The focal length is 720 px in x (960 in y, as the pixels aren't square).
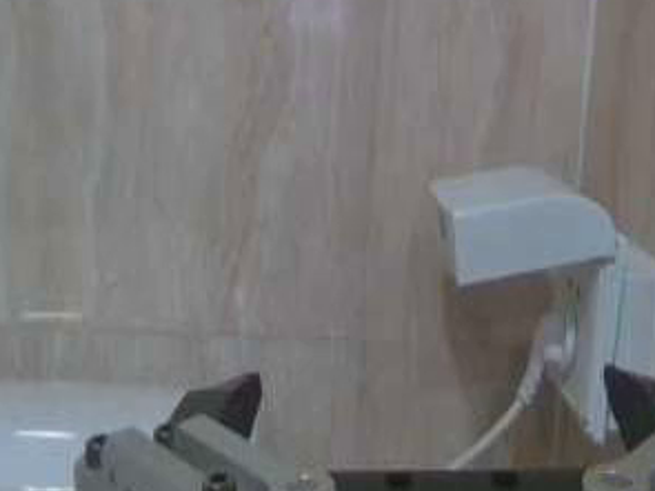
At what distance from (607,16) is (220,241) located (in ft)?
1.076

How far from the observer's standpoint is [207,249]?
0.558 m

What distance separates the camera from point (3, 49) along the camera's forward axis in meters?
0.531

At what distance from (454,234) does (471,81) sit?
15.5 centimetres

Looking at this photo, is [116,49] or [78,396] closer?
[78,396]

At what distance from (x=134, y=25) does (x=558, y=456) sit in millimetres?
408

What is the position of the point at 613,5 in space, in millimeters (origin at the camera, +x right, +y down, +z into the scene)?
(222, -139, 523)

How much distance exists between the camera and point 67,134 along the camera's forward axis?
541mm

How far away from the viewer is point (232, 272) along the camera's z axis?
560 millimetres

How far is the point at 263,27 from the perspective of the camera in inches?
21.23

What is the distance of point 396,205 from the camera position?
562 millimetres

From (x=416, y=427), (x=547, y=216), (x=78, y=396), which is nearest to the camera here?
(x=547, y=216)

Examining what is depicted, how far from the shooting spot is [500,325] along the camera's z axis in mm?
574

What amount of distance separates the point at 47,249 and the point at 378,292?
0.810 ft

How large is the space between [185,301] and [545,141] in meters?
0.298

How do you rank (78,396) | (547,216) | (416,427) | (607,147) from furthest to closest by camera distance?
(416,427) → (607,147) → (78,396) → (547,216)

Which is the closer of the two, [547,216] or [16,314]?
[547,216]

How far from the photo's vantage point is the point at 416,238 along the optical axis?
0.566 m

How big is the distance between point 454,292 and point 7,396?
31.8cm

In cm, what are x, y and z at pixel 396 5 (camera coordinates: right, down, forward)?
(5.4, -14.0, 54.4)

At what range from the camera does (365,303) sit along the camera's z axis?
56.9 cm

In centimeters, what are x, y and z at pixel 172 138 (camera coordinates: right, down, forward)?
(-11.4, -6.1, 54.6)
